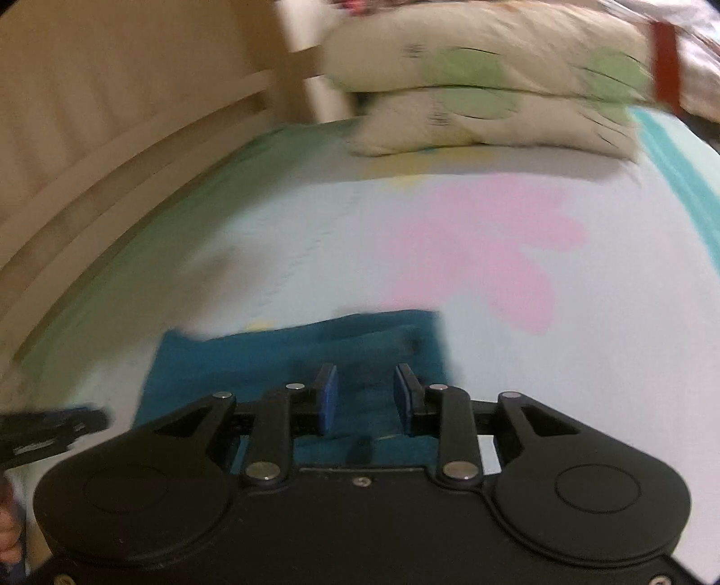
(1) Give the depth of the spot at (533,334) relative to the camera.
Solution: around 253 millimetres
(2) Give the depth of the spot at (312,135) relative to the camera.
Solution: around 916 millimetres
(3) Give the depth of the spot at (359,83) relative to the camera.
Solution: around 520 millimetres
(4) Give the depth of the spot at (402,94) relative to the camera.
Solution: around 526 millimetres
